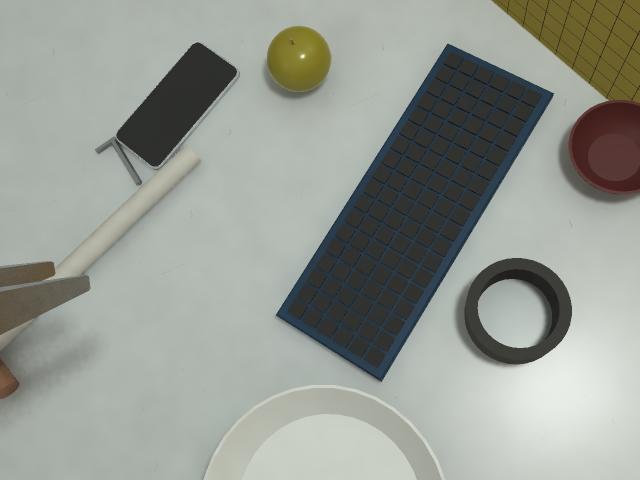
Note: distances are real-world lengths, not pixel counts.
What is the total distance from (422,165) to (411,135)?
0.036m

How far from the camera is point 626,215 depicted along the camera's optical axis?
2.453 feet

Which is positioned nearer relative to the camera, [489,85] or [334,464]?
[334,464]

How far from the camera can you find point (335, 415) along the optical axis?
74.0 cm

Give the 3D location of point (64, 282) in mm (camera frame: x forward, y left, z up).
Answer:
(498, 175, -29)

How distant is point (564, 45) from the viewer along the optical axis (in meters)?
1.034

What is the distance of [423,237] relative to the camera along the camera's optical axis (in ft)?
2.489

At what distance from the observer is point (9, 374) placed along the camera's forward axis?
2.607 ft

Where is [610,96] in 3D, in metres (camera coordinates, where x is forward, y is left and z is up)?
(1.032, -0.412, 0.204)

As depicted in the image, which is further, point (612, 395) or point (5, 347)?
point (5, 347)

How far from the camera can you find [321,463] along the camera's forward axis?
0.730m

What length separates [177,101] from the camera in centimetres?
85.6

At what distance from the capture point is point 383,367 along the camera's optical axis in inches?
28.92

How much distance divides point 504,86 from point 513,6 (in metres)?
0.348

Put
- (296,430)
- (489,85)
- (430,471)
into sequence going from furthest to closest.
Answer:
1. (489,85)
2. (296,430)
3. (430,471)

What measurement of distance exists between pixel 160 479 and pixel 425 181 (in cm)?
41.8

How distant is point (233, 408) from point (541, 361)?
1.045ft
